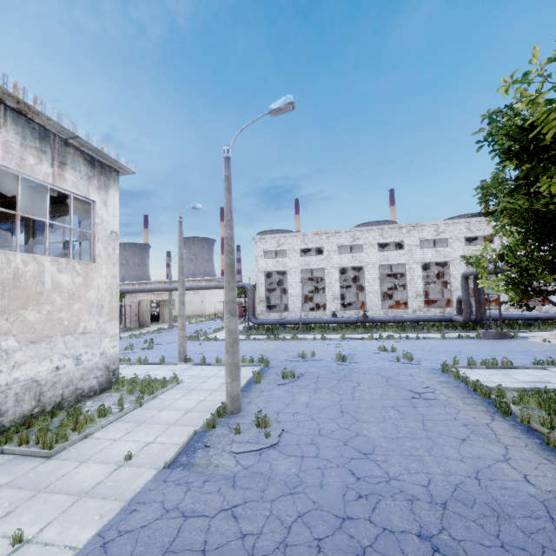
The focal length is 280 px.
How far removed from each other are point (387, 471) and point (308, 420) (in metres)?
2.83

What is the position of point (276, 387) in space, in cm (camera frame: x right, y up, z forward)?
(-5, -449, 1146)

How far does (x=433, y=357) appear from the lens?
50.9 ft

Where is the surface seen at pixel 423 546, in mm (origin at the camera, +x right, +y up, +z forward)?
(2118, -3914, 4047)

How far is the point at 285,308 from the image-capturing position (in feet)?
169

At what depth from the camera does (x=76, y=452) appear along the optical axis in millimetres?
7004

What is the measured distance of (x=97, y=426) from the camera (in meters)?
8.12

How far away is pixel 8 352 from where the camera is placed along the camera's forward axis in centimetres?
834

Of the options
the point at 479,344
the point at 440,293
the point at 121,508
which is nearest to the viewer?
the point at 121,508

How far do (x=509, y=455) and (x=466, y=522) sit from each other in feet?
8.98

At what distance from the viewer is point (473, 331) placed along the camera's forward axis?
2373cm

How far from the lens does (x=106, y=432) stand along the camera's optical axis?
8023 millimetres

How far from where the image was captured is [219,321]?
153 ft

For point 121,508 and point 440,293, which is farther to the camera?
point 440,293

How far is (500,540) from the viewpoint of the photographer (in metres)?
4.10

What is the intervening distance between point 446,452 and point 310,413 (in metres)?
3.73

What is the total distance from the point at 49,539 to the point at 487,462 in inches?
326

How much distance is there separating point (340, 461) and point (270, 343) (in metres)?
16.2

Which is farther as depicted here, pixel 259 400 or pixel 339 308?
pixel 339 308

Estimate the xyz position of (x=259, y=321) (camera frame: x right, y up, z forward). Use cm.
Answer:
(-200, -460, 2975)

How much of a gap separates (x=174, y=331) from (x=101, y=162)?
24787mm

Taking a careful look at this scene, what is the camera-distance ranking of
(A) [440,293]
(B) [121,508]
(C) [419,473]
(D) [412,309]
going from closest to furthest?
(B) [121,508]
(C) [419,473]
(D) [412,309]
(A) [440,293]

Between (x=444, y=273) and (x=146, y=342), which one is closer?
(x=146, y=342)
